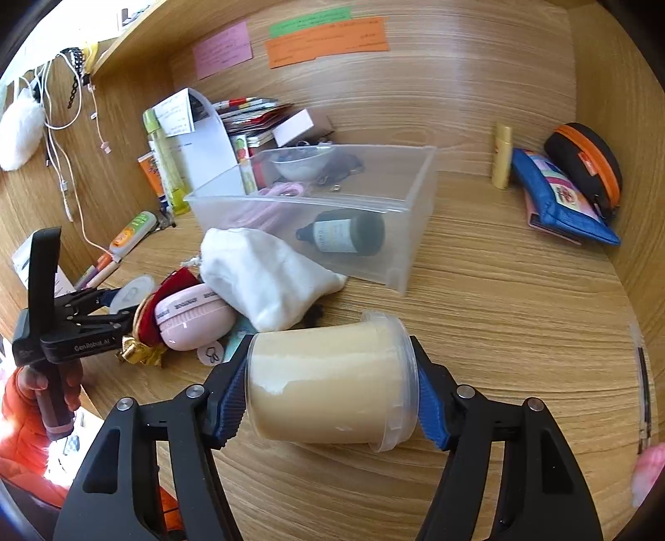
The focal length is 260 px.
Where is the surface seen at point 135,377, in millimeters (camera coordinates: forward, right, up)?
(168, -173, -90)

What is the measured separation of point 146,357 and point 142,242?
0.31 meters

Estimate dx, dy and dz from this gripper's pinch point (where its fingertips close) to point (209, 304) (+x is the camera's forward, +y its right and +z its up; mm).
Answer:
(26, -79, 18)

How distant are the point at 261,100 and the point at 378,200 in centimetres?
26.0

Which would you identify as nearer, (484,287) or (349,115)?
(484,287)

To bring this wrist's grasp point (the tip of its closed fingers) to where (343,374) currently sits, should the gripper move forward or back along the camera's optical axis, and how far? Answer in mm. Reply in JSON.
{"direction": "back", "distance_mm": 39}

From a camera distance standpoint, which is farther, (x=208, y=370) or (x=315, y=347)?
(x=208, y=370)

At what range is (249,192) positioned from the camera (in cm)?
35.3

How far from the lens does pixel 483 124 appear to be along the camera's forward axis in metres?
0.29

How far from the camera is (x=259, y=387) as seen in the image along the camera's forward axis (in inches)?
3.54

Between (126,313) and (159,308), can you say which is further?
(126,313)

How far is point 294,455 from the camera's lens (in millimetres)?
120

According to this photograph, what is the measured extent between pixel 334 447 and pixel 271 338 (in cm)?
7.7

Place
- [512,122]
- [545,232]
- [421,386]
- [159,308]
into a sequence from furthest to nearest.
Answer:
[512,122]
[545,232]
[159,308]
[421,386]

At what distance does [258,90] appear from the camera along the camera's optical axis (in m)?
0.38

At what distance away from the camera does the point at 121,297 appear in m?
0.21

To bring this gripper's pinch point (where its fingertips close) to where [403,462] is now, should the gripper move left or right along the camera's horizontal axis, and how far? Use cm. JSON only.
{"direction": "right", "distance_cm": 4.0}

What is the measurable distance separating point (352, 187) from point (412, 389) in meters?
0.30

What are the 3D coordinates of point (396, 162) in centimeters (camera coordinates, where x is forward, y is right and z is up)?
(27.6, 8.1, 13.6)

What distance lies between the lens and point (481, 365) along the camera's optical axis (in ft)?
0.46

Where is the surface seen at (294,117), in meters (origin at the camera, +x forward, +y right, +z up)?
(0.334, -0.051, 0.242)

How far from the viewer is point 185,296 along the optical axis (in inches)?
5.81

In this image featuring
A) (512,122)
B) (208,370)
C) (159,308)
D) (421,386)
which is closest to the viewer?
(421,386)

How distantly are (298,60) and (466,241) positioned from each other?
1.276 feet

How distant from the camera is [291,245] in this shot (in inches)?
9.09

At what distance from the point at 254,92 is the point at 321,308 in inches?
17.08

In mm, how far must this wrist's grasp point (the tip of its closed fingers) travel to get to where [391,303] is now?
84
